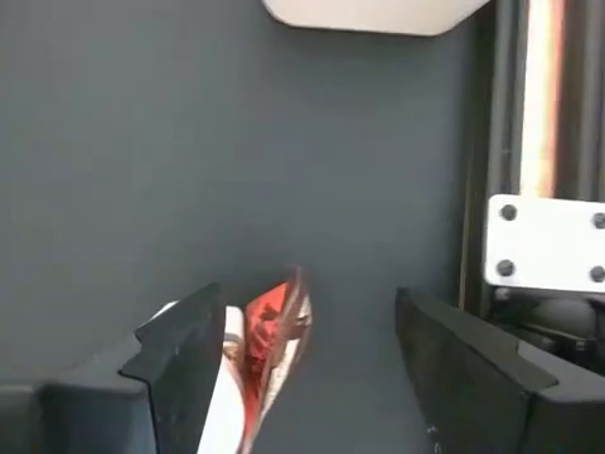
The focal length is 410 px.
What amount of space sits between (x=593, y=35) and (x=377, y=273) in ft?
0.605

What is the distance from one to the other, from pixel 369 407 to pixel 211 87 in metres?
0.211

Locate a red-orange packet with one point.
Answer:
(276, 331)

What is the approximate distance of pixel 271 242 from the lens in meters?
0.239

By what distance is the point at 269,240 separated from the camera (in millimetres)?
238

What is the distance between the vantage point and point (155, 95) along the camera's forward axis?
0.233 metres

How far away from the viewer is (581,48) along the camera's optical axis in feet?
0.807

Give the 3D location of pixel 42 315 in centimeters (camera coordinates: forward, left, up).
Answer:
(22.0, 14.8, -5.1)

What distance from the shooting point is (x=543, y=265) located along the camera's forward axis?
0.760ft

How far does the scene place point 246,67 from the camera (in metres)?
0.241

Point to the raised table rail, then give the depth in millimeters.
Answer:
(526, 139), 246 millimeters

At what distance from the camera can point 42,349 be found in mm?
219

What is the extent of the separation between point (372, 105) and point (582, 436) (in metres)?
0.221

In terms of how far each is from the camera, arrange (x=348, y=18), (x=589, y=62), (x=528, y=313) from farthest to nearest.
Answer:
1. (x=589, y=62)
2. (x=348, y=18)
3. (x=528, y=313)

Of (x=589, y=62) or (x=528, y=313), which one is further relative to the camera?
(x=589, y=62)

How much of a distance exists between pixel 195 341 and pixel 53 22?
242 millimetres

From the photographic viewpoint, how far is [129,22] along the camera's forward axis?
0.233m

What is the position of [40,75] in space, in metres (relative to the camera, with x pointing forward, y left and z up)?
(0.225, 0.152, 0.088)

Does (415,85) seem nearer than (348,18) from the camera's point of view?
No
